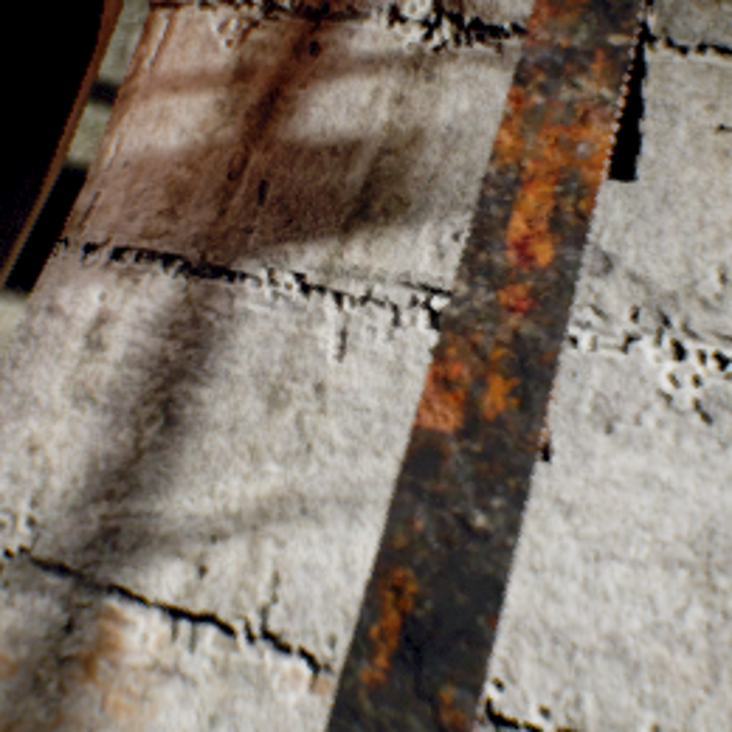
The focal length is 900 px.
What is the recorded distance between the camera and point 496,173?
0.57m

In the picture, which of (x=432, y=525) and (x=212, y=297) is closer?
(x=432, y=525)

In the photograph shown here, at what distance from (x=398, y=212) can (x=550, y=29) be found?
1.15 ft

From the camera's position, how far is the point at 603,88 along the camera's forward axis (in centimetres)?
57

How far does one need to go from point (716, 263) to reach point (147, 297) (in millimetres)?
576

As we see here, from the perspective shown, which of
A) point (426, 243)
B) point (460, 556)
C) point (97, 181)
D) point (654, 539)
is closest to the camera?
point (460, 556)

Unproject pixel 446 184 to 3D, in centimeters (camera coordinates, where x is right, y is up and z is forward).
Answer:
(8, 19, 92)

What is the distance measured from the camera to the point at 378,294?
901mm

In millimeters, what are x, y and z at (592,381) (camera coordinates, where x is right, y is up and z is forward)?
(207, -10, 823)

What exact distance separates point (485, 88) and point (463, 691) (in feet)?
2.17

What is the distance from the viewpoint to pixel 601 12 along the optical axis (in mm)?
591

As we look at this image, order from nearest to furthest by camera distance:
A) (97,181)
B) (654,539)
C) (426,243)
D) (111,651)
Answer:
1. (654,539)
2. (111,651)
3. (426,243)
4. (97,181)

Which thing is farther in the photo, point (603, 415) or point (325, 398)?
point (325, 398)

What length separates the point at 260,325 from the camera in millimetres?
920

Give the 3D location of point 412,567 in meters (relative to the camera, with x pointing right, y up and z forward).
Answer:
(0.03, -0.11, 0.50)

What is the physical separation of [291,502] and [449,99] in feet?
1.48

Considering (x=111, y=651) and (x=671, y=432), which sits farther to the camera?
(x=111, y=651)

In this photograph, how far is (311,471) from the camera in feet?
2.81

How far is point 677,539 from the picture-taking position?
2.51 feet

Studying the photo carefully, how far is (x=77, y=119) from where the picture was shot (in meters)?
1.10

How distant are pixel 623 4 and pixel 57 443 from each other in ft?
2.21

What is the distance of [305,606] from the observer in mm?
818

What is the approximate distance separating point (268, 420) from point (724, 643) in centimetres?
44
